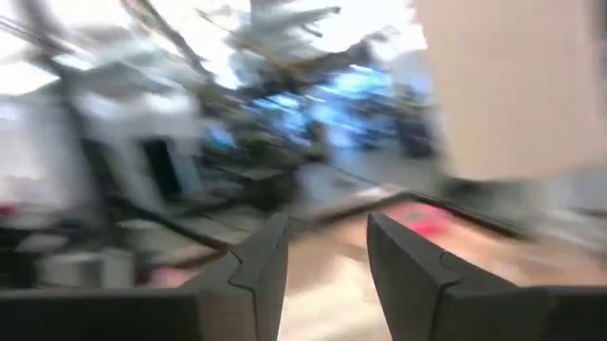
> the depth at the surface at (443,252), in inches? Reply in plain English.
Looking through the camera, the surface at (443,252) is about 2.9 inches away.
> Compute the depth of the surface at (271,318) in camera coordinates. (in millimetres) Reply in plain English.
The surface at (271,318) lies at roughly 74 millimetres from the camera.
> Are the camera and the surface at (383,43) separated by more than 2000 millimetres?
Yes.
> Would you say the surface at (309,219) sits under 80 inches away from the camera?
Yes.
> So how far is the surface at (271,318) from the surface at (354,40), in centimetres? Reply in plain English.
The surface at (271,318) and the surface at (354,40) sit about 409.6 centimetres from each other.
